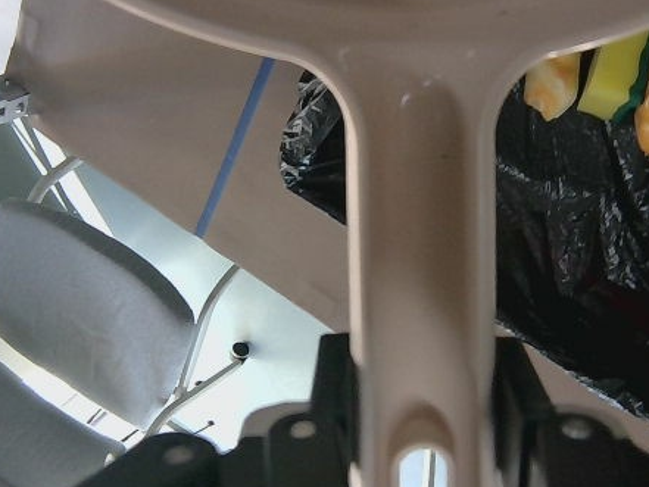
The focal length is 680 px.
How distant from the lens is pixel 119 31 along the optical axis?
0.625 meters

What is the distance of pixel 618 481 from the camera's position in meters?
0.097

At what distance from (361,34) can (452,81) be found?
0.084 ft

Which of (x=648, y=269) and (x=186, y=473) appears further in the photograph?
(x=648, y=269)

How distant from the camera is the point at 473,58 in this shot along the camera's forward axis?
14.5 centimetres

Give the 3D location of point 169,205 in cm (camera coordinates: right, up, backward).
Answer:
(-15.8, 4.0, -71.1)

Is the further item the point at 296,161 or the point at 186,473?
the point at 296,161

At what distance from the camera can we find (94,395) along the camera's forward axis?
1823mm

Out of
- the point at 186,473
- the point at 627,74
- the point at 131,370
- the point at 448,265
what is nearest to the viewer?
the point at 186,473

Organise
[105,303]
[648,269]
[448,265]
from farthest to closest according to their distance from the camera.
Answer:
[105,303], [648,269], [448,265]

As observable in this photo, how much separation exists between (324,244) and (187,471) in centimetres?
53.6

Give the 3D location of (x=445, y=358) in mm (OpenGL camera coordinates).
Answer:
(26, -25, -146)

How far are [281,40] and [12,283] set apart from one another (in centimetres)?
168.7

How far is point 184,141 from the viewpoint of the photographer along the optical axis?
2.155 ft

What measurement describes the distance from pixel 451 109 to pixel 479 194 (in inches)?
0.77

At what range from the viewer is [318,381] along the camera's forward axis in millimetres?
137

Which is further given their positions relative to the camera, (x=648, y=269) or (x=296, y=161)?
(x=296, y=161)

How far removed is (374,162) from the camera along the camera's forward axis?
0.146 meters

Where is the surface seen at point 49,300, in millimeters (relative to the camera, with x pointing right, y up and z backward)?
(-646, -134, -1654)

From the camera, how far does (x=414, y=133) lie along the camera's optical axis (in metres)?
0.145

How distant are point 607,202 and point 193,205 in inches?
15.87

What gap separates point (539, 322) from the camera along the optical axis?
508 millimetres

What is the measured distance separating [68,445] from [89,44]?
1.280 metres
